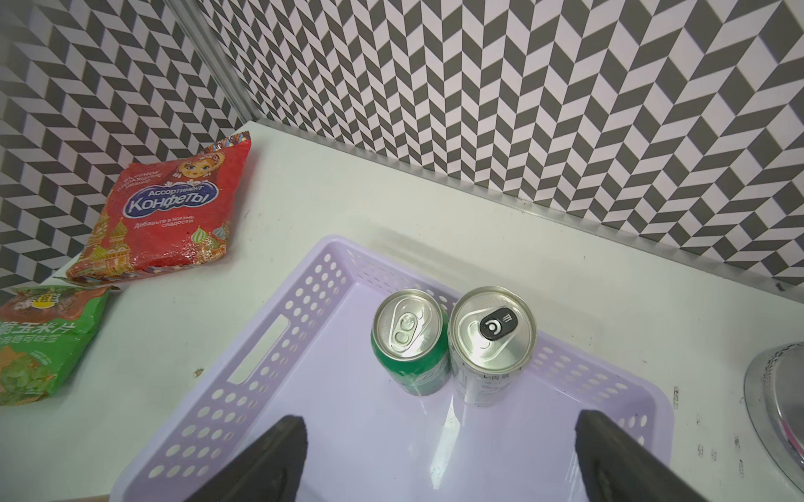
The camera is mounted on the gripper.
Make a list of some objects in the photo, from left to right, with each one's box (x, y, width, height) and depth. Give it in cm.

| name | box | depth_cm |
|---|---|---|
| red candy bag | [67, 132, 184, 152] | 40.1 |
| purple plastic basket | [111, 236, 562, 266] | 32.5 |
| green can | [371, 289, 79, 107] | 21.1 |
| round silver metal container | [372, 289, 71, 72] | 21.5 |
| silver can | [448, 287, 89, 119] | 18.1 |

